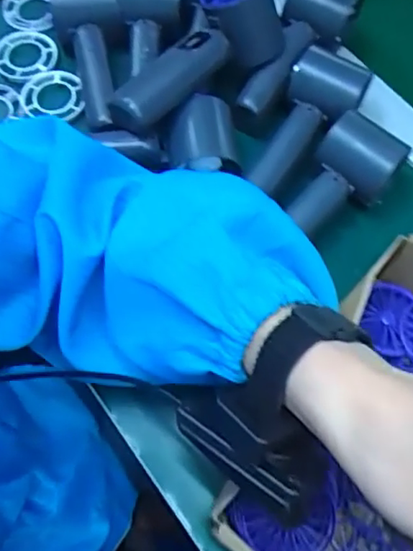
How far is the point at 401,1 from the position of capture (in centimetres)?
52.3

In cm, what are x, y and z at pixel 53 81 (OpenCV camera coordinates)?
(-12.4, -15.7, 45.6)

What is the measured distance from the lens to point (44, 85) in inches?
18.00

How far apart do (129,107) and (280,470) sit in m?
0.249

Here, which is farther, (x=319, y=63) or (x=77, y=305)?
(x=319, y=63)

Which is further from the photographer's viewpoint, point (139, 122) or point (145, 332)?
point (139, 122)

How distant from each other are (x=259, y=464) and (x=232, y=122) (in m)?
0.274

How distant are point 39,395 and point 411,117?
398 mm

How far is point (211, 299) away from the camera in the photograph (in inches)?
10.17

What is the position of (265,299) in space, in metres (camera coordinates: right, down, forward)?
(0.027, 0.011, 0.257)

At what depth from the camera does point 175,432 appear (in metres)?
0.376

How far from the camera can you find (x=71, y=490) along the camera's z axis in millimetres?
459

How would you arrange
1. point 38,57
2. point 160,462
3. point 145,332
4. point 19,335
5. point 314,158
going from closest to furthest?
point 145,332 < point 19,335 < point 160,462 < point 314,158 < point 38,57

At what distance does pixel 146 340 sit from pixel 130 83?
0.200m

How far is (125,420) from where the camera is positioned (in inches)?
14.92

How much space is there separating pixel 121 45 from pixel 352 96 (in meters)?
0.192

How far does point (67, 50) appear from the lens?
47.1cm

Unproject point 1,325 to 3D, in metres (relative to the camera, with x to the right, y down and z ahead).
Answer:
(-0.112, 0.027, 0.322)

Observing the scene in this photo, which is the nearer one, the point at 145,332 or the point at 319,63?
the point at 145,332

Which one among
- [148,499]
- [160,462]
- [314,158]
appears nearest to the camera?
[160,462]

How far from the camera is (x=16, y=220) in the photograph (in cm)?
29.2

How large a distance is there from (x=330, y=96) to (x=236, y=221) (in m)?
0.189

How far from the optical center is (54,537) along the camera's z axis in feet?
1.463
